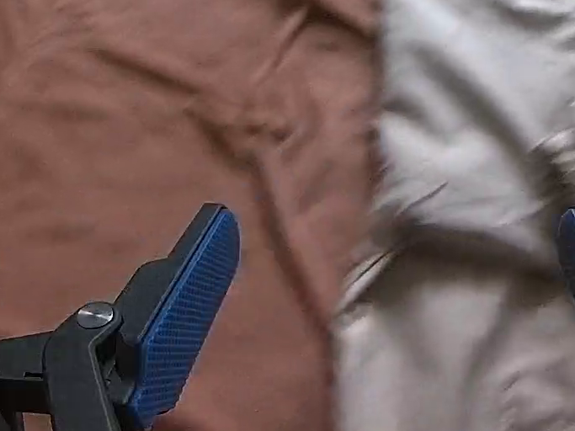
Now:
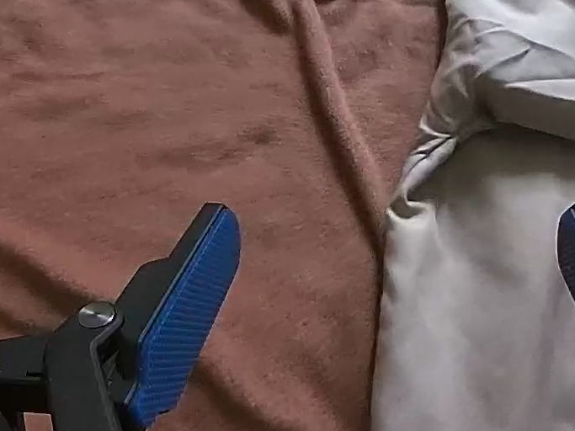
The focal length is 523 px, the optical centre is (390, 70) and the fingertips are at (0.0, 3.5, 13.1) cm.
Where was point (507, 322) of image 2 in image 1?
[432, 400]
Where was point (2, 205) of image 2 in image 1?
[24, 315]
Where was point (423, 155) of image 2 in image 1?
[363, 269]
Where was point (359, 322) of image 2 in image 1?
[315, 403]
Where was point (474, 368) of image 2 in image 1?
out of view
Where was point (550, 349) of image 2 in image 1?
[466, 420]
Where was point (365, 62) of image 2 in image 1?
[314, 194]
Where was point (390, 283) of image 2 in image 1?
[338, 372]
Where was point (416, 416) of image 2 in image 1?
out of view
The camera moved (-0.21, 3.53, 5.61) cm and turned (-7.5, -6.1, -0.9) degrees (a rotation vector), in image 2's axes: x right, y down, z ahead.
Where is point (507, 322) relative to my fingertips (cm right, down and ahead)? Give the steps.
Same point in image 1: (432, 400)
Lens distortion: too large to triangulate
Depth by eye ≈ 16.9 cm
Right of the camera ≈ 4.2 cm
Down from the camera ≈ 9.1 cm
From the fingertips = (right, down, depth) − fingertips = (4.2, 9.1, 16.9) − (0.0, 3.5, 13.1) = (4.2, 5.6, 3.8) cm
Would closing now pinch that exact spot? no
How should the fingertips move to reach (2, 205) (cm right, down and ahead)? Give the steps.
Same point in image 1: (24, 315)
Lens distortion: too large to triangulate
Depth by eye ≈ 16.5 cm
Right of the camera ≈ -15.9 cm
Down from the camera ≈ 5.5 cm
From the fingertips = (right, down, depth) − fingertips = (-15.9, 5.5, 16.5) − (0.0, 3.5, 13.1) = (-15.9, 2.0, 3.4) cm
Would closing now pinch that exact spot? no
